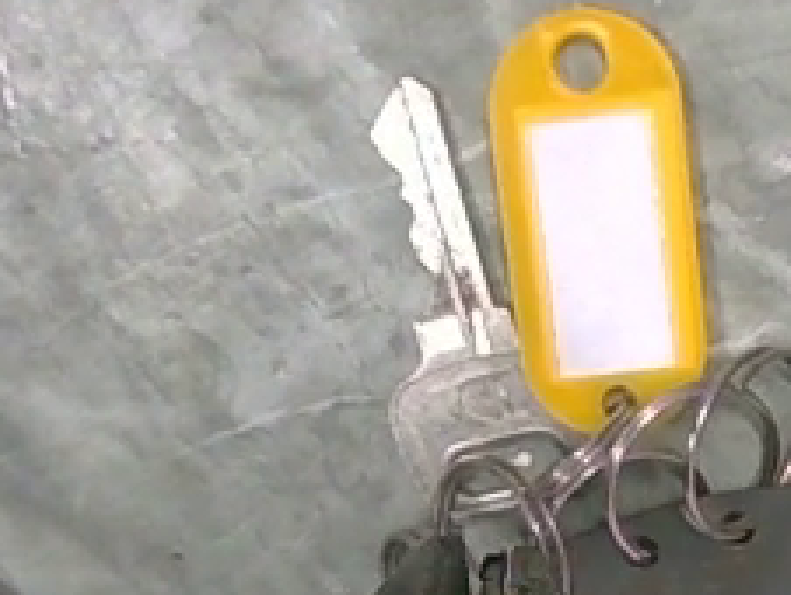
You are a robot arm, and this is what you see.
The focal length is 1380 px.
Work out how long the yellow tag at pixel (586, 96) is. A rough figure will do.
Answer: I'd say 5 cm.
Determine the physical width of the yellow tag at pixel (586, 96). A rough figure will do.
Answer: It measures about 2 cm.
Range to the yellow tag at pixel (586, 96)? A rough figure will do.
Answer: 16 cm, roughly.
